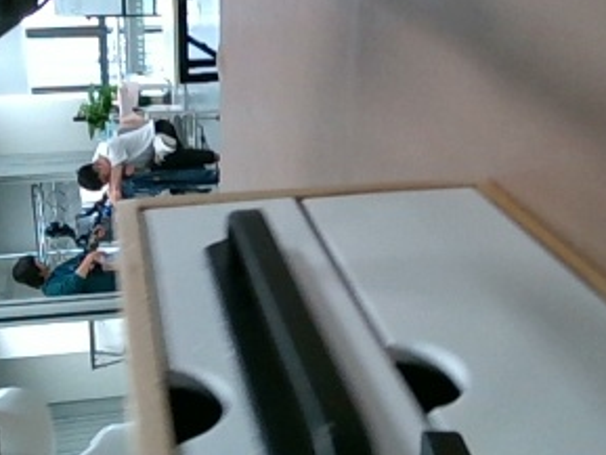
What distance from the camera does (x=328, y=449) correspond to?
22.2 centimetres

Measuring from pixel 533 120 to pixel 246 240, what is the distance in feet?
0.531

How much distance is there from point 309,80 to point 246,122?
0.393 meters

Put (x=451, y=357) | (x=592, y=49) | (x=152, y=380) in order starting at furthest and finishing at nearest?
1. (x=592, y=49)
2. (x=451, y=357)
3. (x=152, y=380)

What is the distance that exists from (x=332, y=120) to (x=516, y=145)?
13.56 inches

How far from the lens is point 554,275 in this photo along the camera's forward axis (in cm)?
34.7

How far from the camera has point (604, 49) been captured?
335mm

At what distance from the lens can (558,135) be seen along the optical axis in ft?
1.238

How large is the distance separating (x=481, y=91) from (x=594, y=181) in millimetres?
115

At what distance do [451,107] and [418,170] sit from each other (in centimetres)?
7.3

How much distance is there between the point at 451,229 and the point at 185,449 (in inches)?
7.57

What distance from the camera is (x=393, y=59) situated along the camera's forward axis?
58.1 cm

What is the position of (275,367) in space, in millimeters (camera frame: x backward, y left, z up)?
(-272, 9, -46)

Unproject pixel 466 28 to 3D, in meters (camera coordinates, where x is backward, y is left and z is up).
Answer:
(-0.461, -0.093, 0.114)

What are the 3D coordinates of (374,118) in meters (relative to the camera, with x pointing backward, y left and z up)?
(-0.633, -0.055, 0.086)

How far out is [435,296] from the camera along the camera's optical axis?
0.329 m

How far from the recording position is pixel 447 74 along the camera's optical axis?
0.493 m

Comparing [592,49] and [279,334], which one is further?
[592,49]

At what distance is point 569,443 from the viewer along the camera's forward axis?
9.87 inches

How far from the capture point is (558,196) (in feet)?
1.256

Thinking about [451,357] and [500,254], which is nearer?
[451,357]

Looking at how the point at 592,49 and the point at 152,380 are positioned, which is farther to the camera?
the point at 592,49

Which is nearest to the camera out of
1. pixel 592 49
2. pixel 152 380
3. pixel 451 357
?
pixel 152 380
